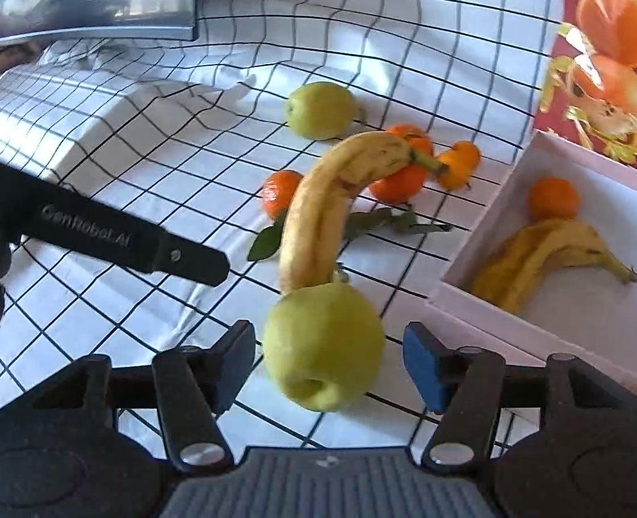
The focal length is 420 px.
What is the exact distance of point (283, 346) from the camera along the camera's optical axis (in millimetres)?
188

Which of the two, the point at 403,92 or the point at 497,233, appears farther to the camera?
the point at 403,92

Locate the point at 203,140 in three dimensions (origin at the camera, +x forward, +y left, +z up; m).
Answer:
(0.414, 0.119, 0.121)

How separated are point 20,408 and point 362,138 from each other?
254mm

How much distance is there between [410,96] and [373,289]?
0.23m

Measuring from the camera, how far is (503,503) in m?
0.05

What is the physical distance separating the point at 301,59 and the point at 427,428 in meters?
0.41

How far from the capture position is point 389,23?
41.5cm

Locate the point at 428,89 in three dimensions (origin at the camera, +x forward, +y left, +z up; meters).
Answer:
(0.394, -0.111, 0.169)

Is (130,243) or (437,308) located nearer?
(130,243)

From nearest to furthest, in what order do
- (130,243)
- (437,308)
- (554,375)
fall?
(554,375), (130,243), (437,308)

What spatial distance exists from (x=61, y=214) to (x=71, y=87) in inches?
18.37

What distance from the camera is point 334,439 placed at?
0.20 m

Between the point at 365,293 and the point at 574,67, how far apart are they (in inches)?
10.49

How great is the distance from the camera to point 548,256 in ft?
0.80

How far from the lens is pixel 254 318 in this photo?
257 mm

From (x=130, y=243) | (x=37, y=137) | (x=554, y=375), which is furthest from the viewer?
(x=37, y=137)

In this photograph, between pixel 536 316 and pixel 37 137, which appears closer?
pixel 536 316

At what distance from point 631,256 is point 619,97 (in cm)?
13.0

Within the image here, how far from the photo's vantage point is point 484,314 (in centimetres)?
17.9

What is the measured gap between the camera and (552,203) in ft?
0.92

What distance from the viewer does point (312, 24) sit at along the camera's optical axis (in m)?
0.43

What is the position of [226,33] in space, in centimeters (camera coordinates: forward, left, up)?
(48.6, 12.2, 29.1)
